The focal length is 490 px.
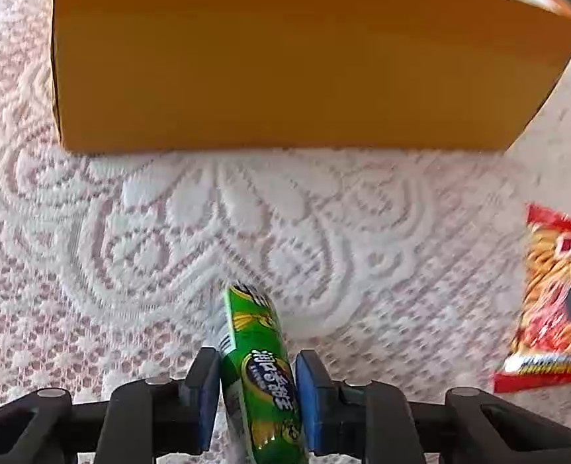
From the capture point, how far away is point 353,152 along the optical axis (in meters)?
0.275

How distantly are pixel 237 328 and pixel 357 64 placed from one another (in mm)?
142

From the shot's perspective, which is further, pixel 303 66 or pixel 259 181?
pixel 259 181

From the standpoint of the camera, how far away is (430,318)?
8.69 inches

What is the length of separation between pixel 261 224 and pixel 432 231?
0.093 m

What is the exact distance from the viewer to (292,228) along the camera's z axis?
0.763 ft

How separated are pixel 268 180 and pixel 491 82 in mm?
141

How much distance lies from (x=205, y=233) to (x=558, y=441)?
0.562ft

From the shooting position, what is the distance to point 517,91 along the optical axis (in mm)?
270

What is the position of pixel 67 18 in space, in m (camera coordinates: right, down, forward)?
(-0.084, -0.084, 0.166)

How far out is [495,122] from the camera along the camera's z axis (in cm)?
28.8

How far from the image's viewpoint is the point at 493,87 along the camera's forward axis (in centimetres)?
26.1

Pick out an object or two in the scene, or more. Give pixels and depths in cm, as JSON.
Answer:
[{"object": "green sausage", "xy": [261, 384], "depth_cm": 13.3}, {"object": "orange box", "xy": [295, 66], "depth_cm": 21.8}, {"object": "bag", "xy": [546, 288], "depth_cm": 19.0}]

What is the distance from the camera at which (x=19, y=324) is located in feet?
0.559

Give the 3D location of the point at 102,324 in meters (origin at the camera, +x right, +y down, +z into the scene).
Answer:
(-0.071, 0.036, 0.180)

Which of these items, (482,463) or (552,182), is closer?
(482,463)

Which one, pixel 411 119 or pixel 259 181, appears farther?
pixel 411 119

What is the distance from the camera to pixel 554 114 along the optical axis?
0.388 metres
